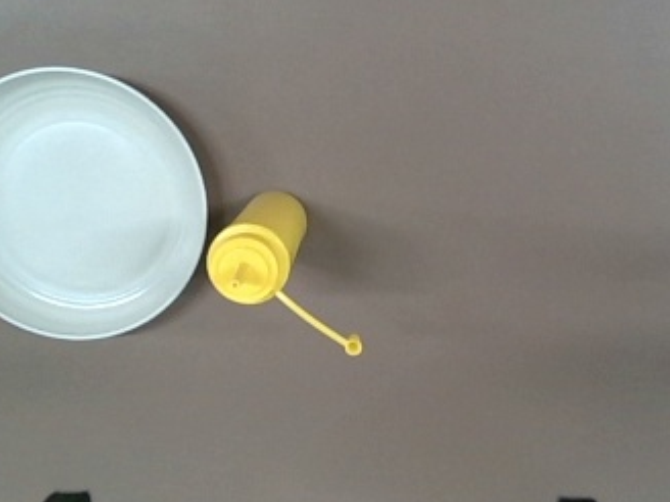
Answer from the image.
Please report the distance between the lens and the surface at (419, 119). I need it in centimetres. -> Somewhere near 56.8 cm.
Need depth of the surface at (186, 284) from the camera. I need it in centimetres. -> The surface at (186, 284) sits about 58.0 cm away.
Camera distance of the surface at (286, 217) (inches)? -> Its depth is about 20.5 in.
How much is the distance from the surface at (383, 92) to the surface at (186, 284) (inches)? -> Roughly 7.8 in.
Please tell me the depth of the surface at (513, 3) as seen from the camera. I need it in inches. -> It's roughly 21.5 in from the lens.
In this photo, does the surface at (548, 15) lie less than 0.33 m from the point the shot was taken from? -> no
